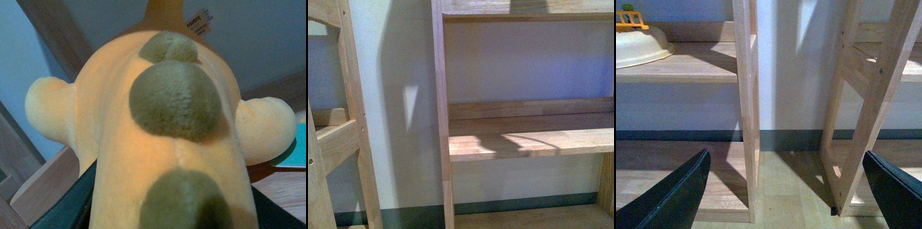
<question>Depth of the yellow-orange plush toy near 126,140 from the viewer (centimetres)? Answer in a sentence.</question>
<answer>The depth at the yellow-orange plush toy near 126,140 is 6.2 cm.</answer>
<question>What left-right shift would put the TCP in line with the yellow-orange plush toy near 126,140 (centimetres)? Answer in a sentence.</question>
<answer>The left-right offset of the yellow-orange plush toy near 126,140 with respect to the end effector is 1.1 cm left.</answer>
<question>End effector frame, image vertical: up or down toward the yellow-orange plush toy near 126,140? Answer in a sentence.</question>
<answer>In the wrist camera image, pointing straight at the yellow-orange plush toy near 126,140 requires the gripper to move up.</answer>
